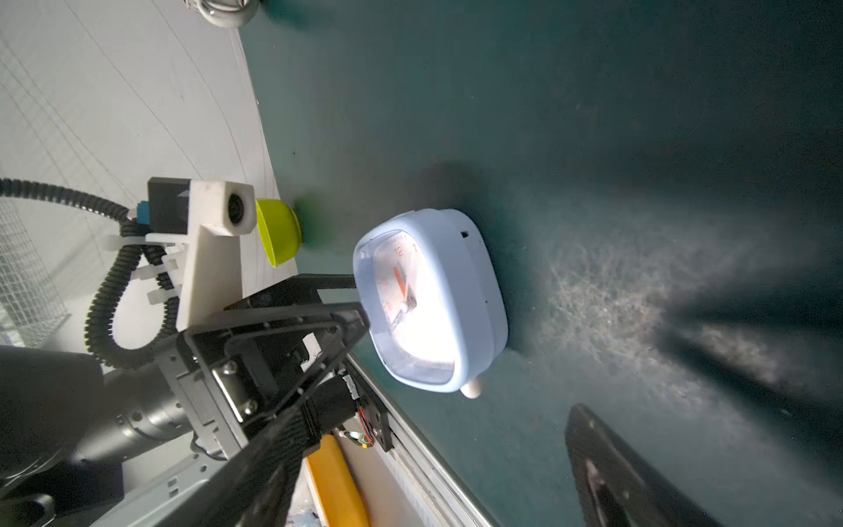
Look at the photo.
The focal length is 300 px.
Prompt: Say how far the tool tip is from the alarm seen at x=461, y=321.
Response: That's about 5.3 centimeters.

